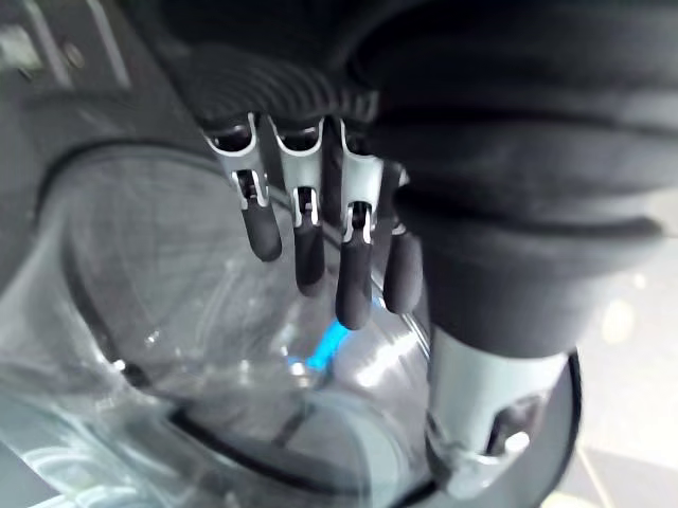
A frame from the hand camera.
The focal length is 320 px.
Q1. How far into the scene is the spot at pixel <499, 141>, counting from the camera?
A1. 47 mm

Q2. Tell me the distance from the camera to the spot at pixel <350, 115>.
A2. 81 mm

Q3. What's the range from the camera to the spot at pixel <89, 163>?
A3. 219 mm

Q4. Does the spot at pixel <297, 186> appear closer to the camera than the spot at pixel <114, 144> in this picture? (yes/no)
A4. yes

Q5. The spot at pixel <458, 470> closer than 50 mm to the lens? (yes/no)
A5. no

